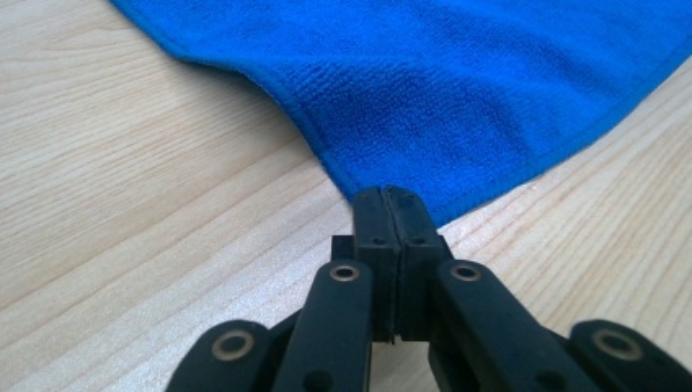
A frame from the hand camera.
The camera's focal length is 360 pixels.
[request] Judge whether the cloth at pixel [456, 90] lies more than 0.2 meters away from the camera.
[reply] no
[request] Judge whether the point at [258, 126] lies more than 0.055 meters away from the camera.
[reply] yes
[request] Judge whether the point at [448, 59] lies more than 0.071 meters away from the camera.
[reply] yes
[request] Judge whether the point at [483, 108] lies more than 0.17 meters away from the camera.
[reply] no
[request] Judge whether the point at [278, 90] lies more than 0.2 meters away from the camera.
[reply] no
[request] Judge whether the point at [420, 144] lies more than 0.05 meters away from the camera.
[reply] yes
